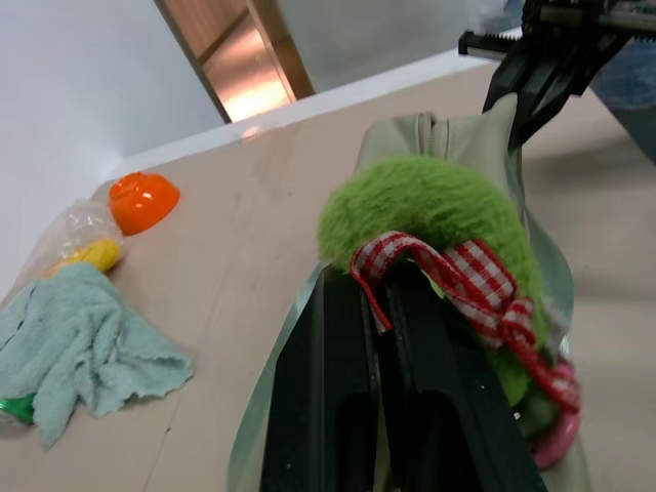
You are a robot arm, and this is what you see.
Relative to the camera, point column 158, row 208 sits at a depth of 567 millimetres.
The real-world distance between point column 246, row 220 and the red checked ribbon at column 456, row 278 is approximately 427 millimetres.
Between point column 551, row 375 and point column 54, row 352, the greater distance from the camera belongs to point column 54, row 352.
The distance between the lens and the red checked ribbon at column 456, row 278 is 74 millimetres.
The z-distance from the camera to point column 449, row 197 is 83 millimetres.
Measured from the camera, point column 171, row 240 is 517 millimetres away.
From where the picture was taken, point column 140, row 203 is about 558 millimetres away.
